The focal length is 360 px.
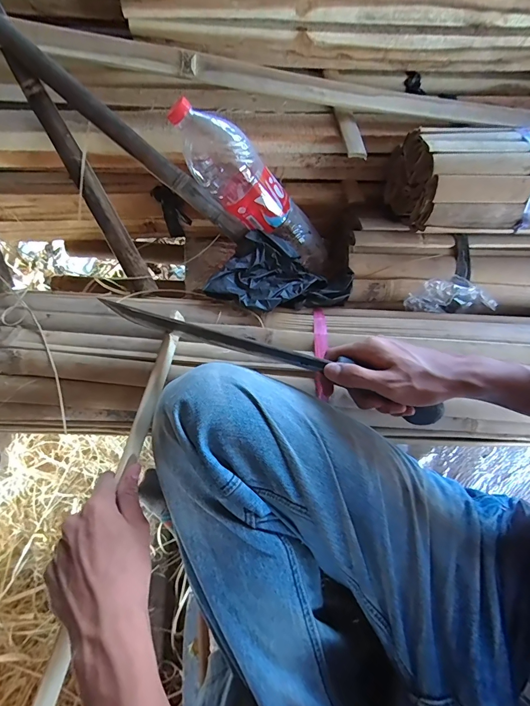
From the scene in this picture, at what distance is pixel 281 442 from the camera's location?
34.0 cm

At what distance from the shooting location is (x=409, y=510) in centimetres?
37.3

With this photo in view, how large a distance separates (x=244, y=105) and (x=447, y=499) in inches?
23.53

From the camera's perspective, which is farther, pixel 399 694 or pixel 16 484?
pixel 16 484

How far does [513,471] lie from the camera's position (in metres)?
0.552

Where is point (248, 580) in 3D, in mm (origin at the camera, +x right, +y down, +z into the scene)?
(-16, 218, 342)

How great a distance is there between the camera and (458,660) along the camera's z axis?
13.15 inches

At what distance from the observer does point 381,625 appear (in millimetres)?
363

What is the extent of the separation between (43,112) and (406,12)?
1.685ft

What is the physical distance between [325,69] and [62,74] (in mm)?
371

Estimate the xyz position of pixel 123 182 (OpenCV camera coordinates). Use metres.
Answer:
(-0.220, -0.266, 0.557)

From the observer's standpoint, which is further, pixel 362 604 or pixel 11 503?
pixel 11 503

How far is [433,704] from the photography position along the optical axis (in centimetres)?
33.4

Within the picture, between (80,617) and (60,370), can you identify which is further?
(60,370)

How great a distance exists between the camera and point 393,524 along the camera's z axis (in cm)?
36.4

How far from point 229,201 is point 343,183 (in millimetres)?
194

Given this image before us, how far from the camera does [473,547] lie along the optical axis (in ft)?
1.215

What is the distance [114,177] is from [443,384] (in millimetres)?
546

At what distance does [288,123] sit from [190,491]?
0.506 meters

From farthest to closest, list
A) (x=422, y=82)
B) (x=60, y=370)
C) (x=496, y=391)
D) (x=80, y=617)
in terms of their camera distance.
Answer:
(x=422, y=82) > (x=60, y=370) > (x=496, y=391) > (x=80, y=617)

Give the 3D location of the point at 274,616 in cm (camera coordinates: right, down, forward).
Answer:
(1.0, 25.9, 35.1)

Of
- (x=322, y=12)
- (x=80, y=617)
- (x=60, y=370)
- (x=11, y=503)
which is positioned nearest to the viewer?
(x=80, y=617)

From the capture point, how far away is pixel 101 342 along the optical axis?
453 millimetres
